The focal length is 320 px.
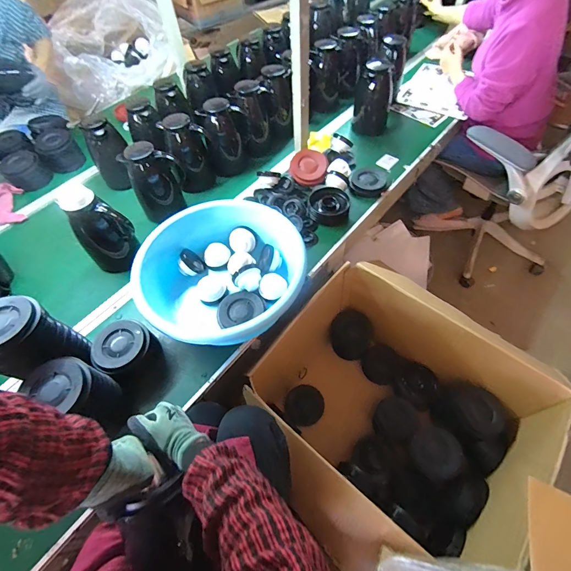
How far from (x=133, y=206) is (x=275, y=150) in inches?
21.57

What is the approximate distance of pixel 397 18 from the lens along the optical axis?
47.23 inches

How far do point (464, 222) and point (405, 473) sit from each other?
1.338 meters

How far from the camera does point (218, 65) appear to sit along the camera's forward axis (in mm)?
1105

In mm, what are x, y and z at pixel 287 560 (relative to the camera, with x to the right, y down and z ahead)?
(2, 273, 320)

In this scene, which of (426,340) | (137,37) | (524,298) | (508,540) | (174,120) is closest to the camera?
(508,540)

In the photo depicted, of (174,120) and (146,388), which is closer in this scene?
(146,388)

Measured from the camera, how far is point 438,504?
863 millimetres

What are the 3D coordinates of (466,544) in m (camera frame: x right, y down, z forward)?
(0.448, 0.642, 0.797)

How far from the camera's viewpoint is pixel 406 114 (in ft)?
3.827

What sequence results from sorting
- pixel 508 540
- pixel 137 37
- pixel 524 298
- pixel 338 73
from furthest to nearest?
pixel 524 298, pixel 137 37, pixel 338 73, pixel 508 540

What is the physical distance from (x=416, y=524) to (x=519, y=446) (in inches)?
13.40

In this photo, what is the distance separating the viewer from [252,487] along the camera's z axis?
40.7 cm

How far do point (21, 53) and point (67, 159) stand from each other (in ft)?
1.459

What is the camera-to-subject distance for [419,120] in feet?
3.781

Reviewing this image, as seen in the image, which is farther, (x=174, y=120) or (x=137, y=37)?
(x=137, y=37)

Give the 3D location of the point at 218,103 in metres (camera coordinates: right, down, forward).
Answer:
(-0.206, -0.562, 0.994)

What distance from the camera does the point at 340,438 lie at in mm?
1050

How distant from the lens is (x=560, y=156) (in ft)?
3.282

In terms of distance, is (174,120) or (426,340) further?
(426,340)

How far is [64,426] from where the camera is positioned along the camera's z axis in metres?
0.323

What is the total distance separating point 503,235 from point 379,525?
5.319 ft

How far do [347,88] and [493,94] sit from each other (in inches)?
19.56
